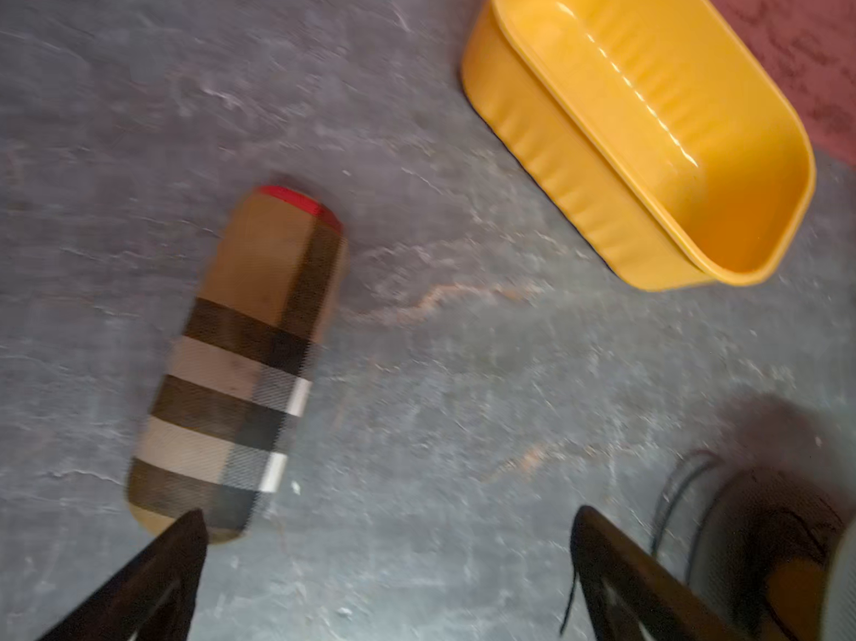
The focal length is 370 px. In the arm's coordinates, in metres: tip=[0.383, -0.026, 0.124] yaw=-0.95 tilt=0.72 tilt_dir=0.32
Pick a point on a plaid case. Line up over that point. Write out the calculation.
Plaid case: at (242, 363)
Where the gripper would land: (331, 466)
Error right in the picture ≈ -0.044 m
Error up in the picture ≈ 0.046 m
Picture right, in the arm's axes = (cos(yaw), sin(yaw)) = (cos(-0.95), sin(-0.95)) = (0.582, -0.813)
Picture up, in the arm's axes = (-sin(yaw), cos(yaw)) = (0.813, 0.582)
Move = error right × picture right + error up × picture up = -0.044 × (0.582, -0.813) + 0.046 × (0.813, 0.582) = (0.012, 0.063) m
Target = tip + move = (0.383, -0.026) + (0.012, 0.063) = (0.395, 0.037) m
Length of the move = √(0.012² + 0.063²) = 0.064 m
Lined up already (within 0.02 m)? 0.064 ≥ 0.02, so no
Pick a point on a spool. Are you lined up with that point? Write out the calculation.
Spool: at (778, 539)
Where the gripper would land: (331, 466)
Error right in the picture ≈ 0.330 m
Error up in the picture ≈ -0.061 m
Picture right, in the arm's axes = (cos(yaw), sin(yaw)) = (cos(-0.95), sin(-0.95)) = (0.582, -0.813)
Picture up, in the arm's axes = (-sin(yaw), cos(yaw)) = (0.813, 0.582)
Move = error right × picture right + error up × picture up = 0.330 × (0.582, -0.813) + (-0.061) × (0.813, 0.582) = (0.142, -0.304) m
Target = tip + move = (0.383, -0.026) + (0.142, -0.304) = (0.525, -0.330) m
Length of the move = √(0.142² + (-0.304)²) = 0.336 m
Lined up (within 0.02 m)? 0.336 ≥ 0.02, so no
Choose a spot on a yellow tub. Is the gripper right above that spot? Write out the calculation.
Yellow tub: at (549, 147)
Where the gripper would land: (331, 466)
Error right in the picture ≈ 0.125 m
Error up in the picture ≈ 0.176 m
Picture right, in the arm's axes = (cos(yaw), sin(yaw)) = (cos(-0.95), sin(-0.95)) = (0.582, -0.813)
Picture up, in the arm's axes = (-sin(yaw), cos(yaw)) = (0.813, 0.582)
Move = error right × picture right + error up × picture up = 0.125 × (0.582, -0.813) + 0.176 × (0.813, 0.582) = (0.216, 0.001) m
Target = tip + move = (0.383, -0.026) + (0.216, 0.001) = (0.599, -0.025) m
Length of the move = √(0.216² + 0.001²) = 0.216 m
Lined up (within 0.02 m)? 0.216 ≥ 0.02, so no
